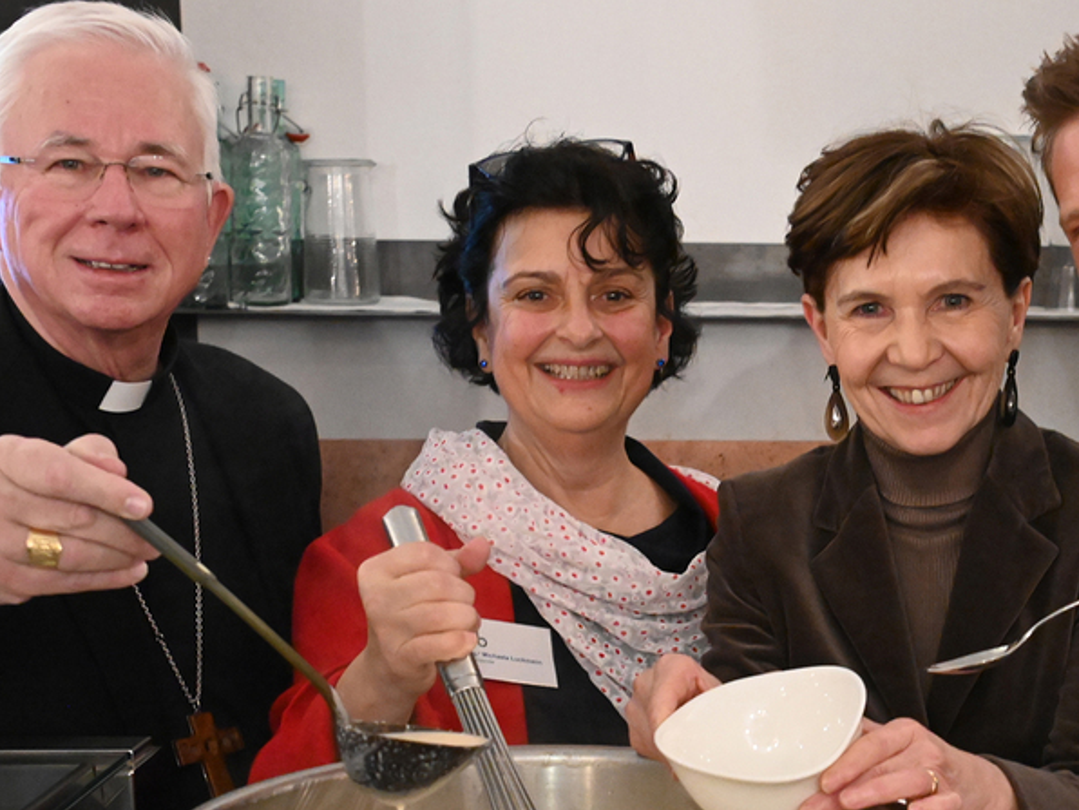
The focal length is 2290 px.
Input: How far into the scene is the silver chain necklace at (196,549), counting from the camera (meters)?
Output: 1.74
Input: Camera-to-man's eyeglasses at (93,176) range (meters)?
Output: 1.61
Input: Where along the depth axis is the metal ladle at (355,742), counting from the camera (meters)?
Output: 1.21
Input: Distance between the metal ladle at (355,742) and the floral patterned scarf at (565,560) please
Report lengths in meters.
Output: 0.53
